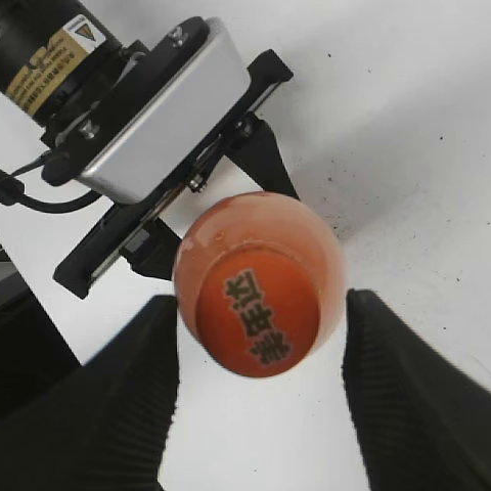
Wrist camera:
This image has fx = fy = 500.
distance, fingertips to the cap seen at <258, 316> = 0.8 centimeters
